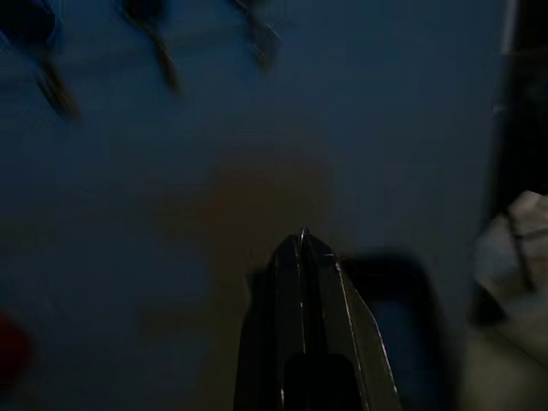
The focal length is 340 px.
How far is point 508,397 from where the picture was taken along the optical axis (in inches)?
32.25

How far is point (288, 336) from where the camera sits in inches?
2.83

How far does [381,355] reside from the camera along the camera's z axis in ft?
0.236

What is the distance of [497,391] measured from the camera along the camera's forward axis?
2.731 feet

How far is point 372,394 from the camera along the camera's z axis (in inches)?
2.50

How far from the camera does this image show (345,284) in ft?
0.274

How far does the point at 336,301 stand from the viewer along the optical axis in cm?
7.8

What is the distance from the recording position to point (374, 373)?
67mm
